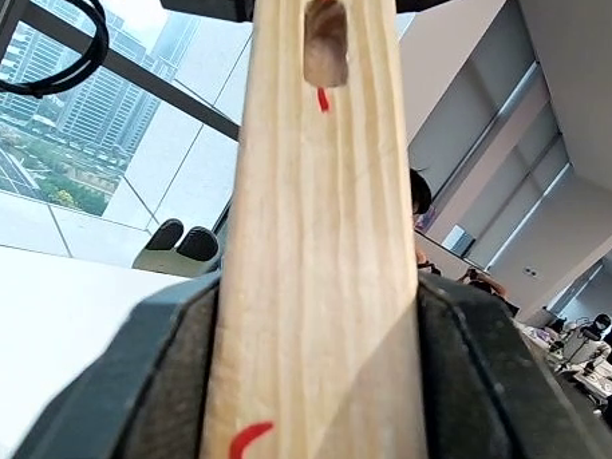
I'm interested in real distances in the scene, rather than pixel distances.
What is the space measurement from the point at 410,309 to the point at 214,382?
0.041m

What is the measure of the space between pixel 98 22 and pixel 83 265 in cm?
45.0

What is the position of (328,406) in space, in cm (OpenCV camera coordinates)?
(0.4, 3.2, 7.2)

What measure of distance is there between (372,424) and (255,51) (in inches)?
3.66

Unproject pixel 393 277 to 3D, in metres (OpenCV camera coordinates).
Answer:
(0.018, 0.010, 0.084)

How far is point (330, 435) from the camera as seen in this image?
0.070 metres

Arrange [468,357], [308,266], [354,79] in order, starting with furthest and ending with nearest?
[354,79] > [308,266] > [468,357]

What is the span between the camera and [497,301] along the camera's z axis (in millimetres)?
71

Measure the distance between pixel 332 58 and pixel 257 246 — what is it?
59 mm

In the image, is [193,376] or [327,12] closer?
[193,376]

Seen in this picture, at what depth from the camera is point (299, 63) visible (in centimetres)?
10.7

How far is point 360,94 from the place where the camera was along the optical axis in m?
0.105

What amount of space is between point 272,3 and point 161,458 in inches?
4.36

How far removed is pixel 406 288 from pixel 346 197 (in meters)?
0.025

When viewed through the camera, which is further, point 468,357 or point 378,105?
point 378,105

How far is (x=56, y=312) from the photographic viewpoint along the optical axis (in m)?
0.471

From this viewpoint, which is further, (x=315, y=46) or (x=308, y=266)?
(x=315, y=46)

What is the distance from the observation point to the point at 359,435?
7.0 cm

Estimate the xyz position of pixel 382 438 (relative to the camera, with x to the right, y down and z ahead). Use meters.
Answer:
(0.014, 0.037, 0.070)

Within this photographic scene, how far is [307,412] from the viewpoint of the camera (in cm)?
7.1

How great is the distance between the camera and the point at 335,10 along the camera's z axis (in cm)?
11.7

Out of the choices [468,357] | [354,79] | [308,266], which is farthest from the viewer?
[354,79]

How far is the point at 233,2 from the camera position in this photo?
0.165 meters
